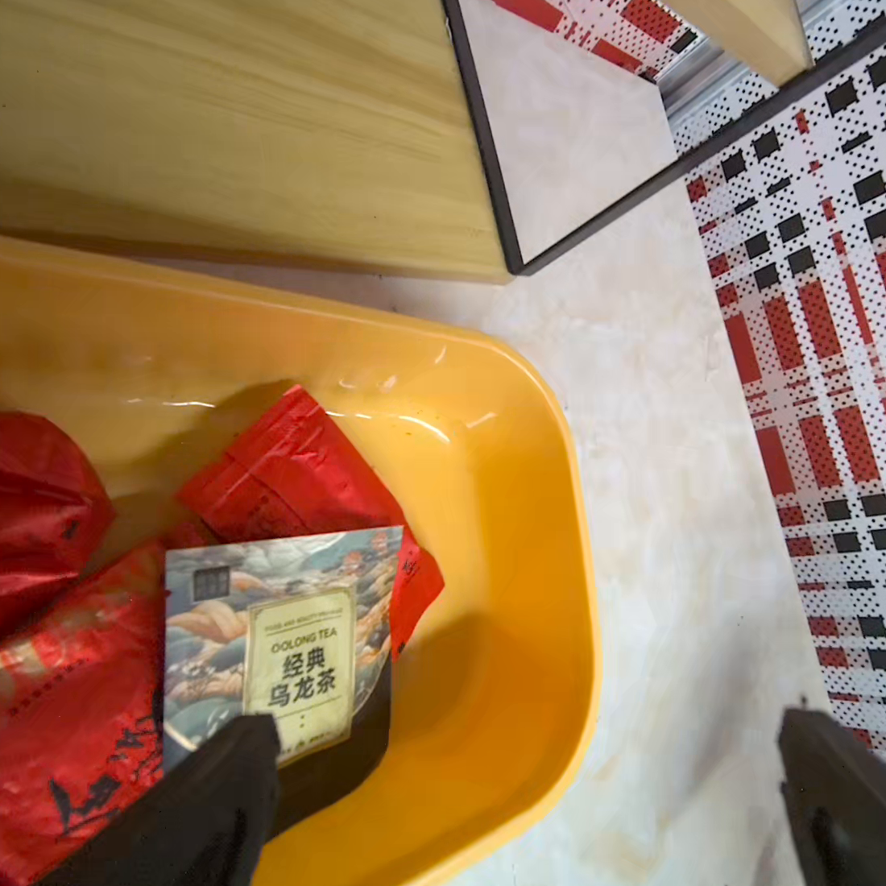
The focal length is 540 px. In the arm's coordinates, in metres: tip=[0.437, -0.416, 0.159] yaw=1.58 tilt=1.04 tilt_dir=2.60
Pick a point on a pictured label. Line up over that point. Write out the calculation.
Pictured label: pixel (288, 648)
Where the gripper would land: (288, 699)
Error right in the picture ~ -0.003 m
Error up in the picture ~ 0.015 m
Picture right, in the arm's axes = (cos(yaw), sin(yaw)) = (cos(1.58), sin(1.58)) = (-0.009, 1.000)
Picture up, in the arm's axes = (-sin(yaw), cos(yaw)) = (-1.000, -0.009)
Move = error right * picture right + error up * picture up = -0.003 * (-0.009, 1.000) + 0.015 * (-1.000, -0.009) = (-0.015, -0.003) m
Goal = tip + move = (0.437, -0.416) + (-0.015, -0.003) = (0.422, -0.419) m
Length of the move = sqrt((-0.015)**2 + (-0.003)**2) = 0.015 m
Lined up to begin with (within 0.02 m)? 0.015 < 0.02, so yes
